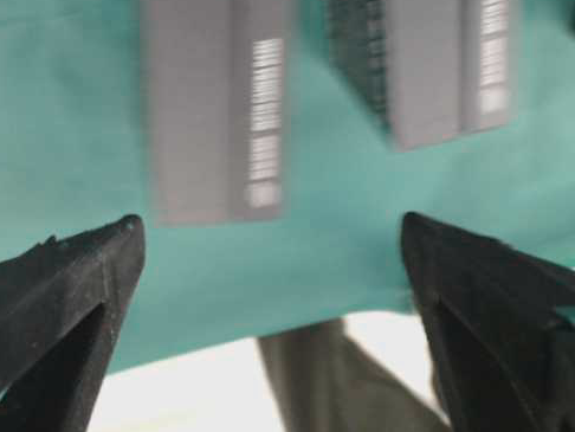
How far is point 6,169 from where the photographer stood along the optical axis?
1.240 ft

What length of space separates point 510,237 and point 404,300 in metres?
0.08

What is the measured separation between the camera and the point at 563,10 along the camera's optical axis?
0.42m

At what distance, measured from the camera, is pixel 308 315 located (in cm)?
48.5

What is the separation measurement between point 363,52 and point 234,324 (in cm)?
20.8

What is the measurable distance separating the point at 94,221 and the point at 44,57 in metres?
0.10

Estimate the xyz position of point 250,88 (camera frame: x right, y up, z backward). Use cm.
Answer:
(-1.4, 4.9, -28.8)

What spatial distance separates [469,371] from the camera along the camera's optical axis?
13.4 cm

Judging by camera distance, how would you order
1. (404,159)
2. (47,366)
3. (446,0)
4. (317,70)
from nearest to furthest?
1. (47,366)
2. (446,0)
3. (317,70)
4. (404,159)

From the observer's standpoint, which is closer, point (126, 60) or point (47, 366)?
point (47, 366)

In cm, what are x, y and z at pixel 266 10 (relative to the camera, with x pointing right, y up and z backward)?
(-0.8, 7.5, -27.3)

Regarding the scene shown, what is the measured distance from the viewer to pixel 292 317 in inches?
19.01

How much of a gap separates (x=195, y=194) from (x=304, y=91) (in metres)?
0.12

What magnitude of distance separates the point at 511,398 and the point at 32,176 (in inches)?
12.19

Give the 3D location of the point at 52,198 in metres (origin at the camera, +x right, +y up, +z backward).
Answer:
(-0.124, 0.009, -0.394)

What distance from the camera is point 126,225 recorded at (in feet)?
0.51

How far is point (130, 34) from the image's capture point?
1.169 ft

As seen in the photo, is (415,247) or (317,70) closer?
(415,247)

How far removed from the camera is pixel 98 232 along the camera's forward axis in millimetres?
146

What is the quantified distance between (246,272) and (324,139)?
9.7 centimetres

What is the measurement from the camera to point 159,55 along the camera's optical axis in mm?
274

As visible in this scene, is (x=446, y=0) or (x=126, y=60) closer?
(x=446, y=0)

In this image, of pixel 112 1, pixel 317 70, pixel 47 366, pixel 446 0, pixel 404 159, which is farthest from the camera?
pixel 404 159
